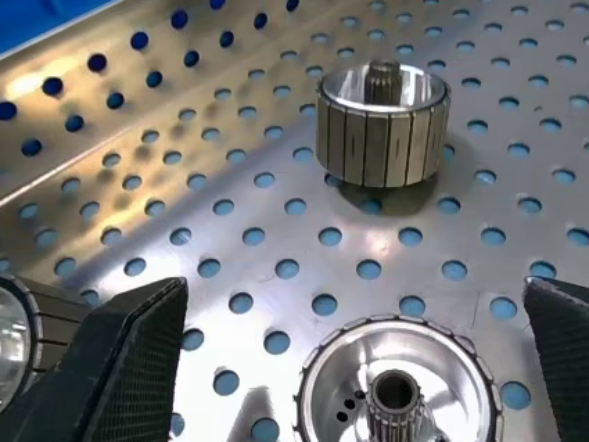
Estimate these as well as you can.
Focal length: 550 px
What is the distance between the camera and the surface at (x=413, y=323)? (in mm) 104 millimeters
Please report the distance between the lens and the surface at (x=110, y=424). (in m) 0.065 meters
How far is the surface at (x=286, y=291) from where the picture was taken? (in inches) 5.5 inches
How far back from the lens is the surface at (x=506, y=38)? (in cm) 19.5 centimeters
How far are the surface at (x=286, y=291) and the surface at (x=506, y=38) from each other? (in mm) 126 millimeters
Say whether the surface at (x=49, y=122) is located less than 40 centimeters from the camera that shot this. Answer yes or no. yes
